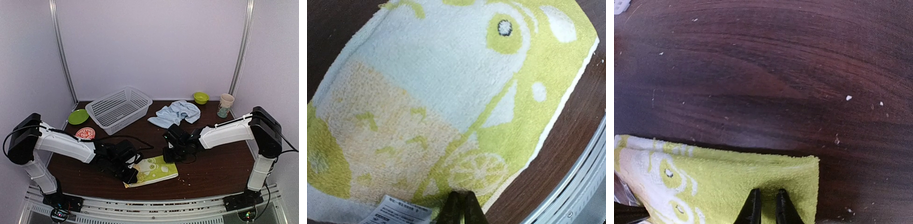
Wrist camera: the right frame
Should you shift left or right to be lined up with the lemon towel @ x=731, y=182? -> Left.
